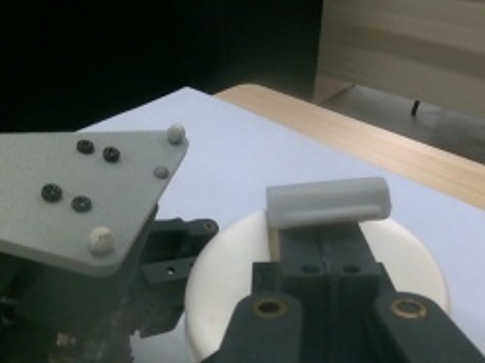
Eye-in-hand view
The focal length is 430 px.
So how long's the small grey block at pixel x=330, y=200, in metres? 0.028m, roughly.
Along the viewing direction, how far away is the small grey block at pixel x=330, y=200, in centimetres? Roughly 9.7cm.
